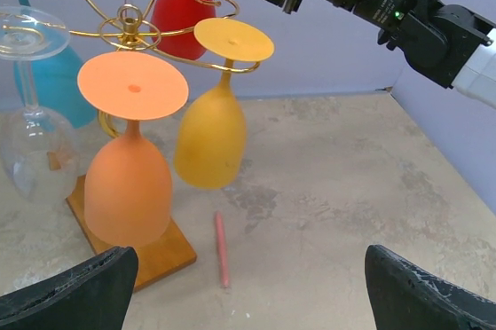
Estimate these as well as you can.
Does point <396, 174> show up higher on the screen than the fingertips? Yes
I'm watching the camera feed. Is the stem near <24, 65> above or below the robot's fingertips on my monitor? Above
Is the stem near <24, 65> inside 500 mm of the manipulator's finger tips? Yes
